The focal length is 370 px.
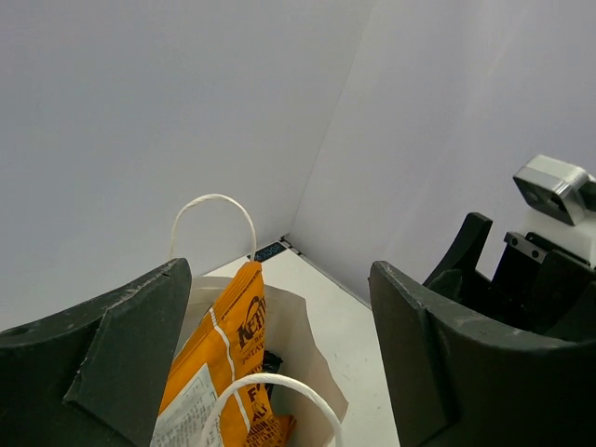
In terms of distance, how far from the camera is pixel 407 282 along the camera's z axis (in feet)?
0.373

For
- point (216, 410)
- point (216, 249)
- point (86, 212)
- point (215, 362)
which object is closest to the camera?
point (216, 410)

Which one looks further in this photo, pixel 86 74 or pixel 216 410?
pixel 86 74

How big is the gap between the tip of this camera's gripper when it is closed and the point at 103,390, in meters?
0.079

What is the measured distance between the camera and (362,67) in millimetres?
722

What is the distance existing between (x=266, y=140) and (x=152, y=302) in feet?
1.926

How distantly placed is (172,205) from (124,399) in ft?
1.681

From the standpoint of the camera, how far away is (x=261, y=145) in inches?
26.23

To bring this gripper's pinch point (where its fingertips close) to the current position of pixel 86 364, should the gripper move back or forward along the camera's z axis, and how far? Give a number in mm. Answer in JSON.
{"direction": "back", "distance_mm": 73}

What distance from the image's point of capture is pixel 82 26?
35.1 centimetres

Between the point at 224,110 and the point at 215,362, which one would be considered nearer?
the point at 215,362

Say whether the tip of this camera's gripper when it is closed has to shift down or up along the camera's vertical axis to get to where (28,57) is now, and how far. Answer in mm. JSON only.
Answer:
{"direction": "up", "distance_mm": 172}

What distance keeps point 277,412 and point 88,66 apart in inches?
16.79

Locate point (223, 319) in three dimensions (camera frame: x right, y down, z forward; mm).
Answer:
(-46, 64, 252)

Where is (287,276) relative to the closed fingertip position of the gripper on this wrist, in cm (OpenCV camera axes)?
(-0.3, 9.1, 65.9)

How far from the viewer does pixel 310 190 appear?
87.7cm

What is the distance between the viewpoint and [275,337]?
39.5 cm

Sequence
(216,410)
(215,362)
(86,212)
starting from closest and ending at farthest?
(216,410) < (215,362) < (86,212)

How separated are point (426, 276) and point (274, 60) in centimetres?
50.8

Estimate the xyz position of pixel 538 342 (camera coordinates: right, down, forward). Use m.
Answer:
(0.045, 0.021, 0.065)

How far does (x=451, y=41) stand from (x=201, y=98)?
435 millimetres

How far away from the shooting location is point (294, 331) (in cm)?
37.7

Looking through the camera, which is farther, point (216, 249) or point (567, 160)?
point (216, 249)

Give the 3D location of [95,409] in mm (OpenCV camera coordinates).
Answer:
(-43, 41, 80)

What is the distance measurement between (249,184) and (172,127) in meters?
0.230

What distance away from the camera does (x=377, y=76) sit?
0.709m

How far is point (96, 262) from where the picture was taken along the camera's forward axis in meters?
0.527
